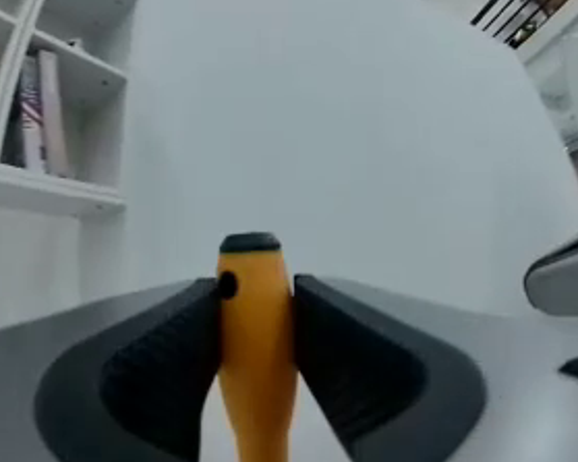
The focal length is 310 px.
**Question:** Can you see the orange-handled screwdriver? Answer yes or no.
**Answer:** yes

**Question:** distance between point 367,158 and point 214,208? [centimetres] Reply in plain English.
**Answer:** Around 53.0 cm.

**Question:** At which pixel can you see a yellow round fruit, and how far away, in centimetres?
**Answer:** I can't see the yellow round fruit here.

**Question:** How far back from the lens is point 361,100? [centimetres] Reply in plain English.
**Answer:** Around 106.1 cm.

